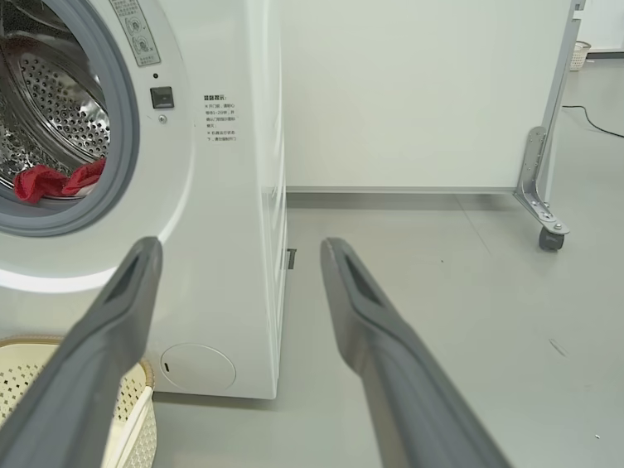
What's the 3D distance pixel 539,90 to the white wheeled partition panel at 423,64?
about 25.1 cm
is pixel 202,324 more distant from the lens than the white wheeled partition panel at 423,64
no
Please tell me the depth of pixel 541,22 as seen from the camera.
about 89.1 cm
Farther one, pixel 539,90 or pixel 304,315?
pixel 539,90
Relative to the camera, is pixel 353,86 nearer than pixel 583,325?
no
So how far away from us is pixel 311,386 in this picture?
about 64.3 cm
